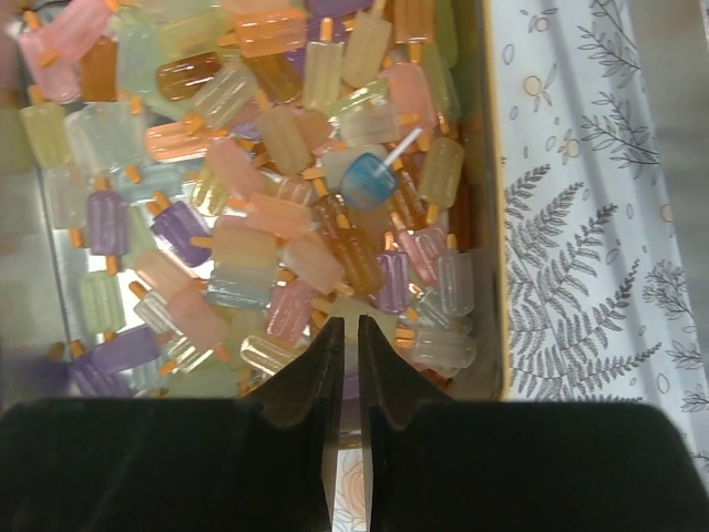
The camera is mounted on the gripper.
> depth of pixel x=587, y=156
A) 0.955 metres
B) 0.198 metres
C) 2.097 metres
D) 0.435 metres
B
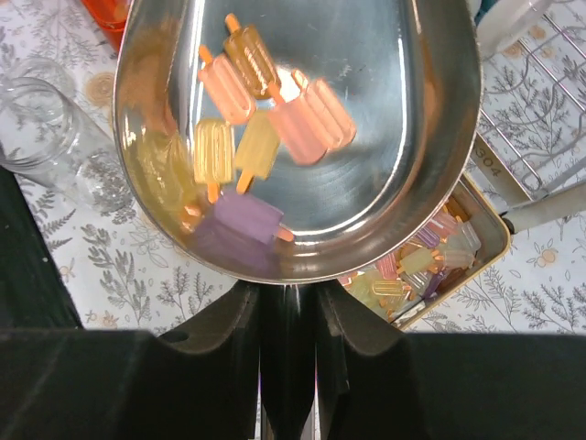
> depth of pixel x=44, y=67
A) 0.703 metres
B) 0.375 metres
B
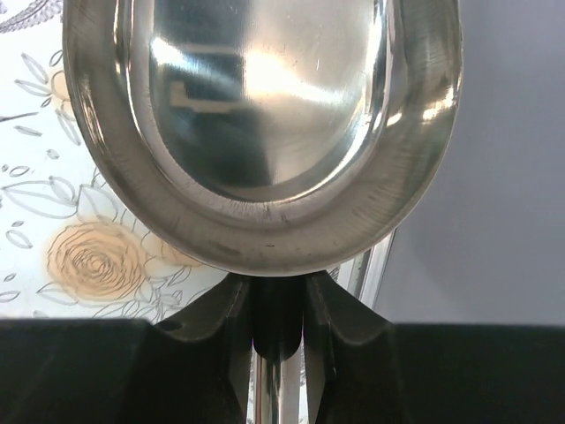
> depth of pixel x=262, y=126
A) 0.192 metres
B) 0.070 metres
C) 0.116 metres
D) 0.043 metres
C
